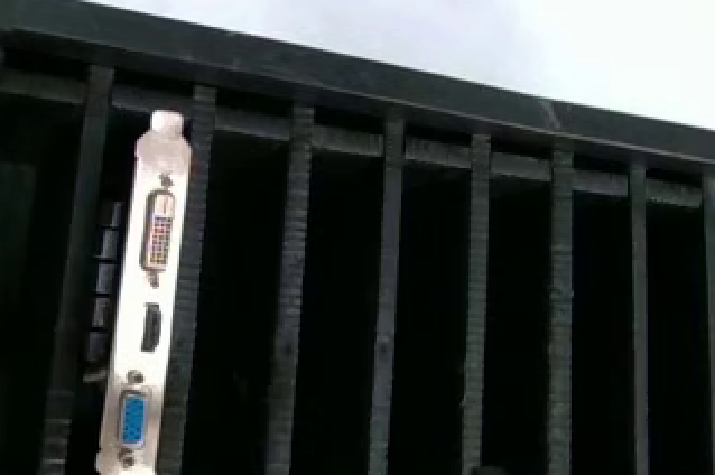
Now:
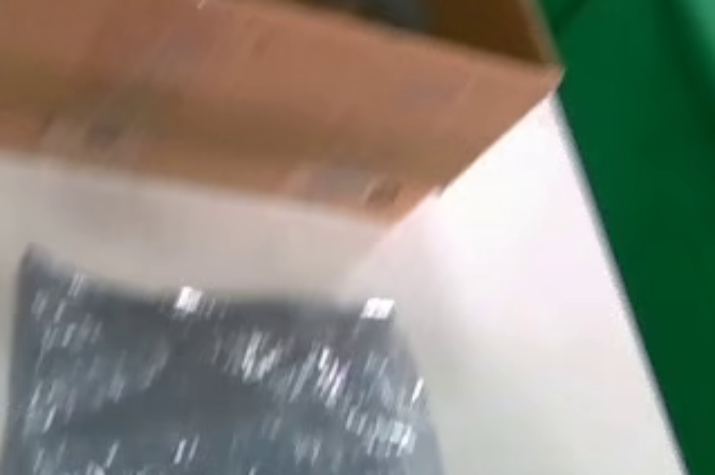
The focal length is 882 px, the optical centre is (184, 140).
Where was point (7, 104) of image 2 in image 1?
out of view
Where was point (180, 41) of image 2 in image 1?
out of view
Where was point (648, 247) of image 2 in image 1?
out of view
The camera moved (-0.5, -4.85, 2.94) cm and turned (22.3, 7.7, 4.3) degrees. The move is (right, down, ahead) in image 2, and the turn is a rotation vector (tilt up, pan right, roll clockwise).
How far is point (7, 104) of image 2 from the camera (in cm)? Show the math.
Match in image 1: out of view, so can't triangulate
Depth by eye ≈ 47.0 cm
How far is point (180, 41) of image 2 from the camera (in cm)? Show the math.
Match in image 1: out of view, so can't triangulate
Depth by eye ≈ 43.3 cm
